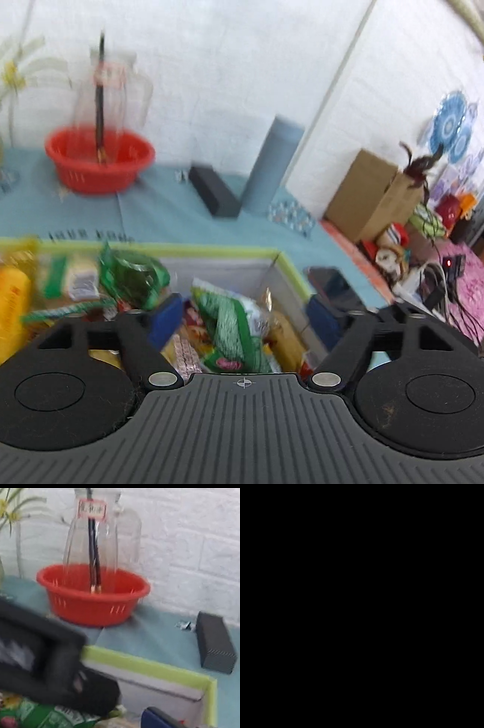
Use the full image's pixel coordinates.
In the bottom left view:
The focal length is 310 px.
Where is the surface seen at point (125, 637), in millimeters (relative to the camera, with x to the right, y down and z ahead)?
(9, 44, 471)

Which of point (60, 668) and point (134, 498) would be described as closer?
point (60, 668)

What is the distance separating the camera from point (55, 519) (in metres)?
0.598

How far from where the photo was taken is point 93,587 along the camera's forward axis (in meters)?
0.528

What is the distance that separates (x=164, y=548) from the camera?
572mm

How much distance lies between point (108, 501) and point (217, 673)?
0.998 feet

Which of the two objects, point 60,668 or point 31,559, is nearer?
point 60,668

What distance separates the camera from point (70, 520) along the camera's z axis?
590mm

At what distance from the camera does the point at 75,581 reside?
1.762 feet

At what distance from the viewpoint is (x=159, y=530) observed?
56.2cm

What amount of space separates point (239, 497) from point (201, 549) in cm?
12.4

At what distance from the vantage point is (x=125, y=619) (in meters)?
0.505

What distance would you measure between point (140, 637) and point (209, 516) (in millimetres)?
257

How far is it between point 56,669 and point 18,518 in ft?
1.615

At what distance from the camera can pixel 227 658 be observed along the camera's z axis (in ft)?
1.356

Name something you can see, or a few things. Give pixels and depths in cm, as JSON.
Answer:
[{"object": "box", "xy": [166, 667], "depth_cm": 23.6}]

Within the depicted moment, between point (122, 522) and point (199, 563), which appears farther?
point (199, 563)

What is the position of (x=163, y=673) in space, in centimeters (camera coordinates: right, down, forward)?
(3.5, 5.0, 23.6)
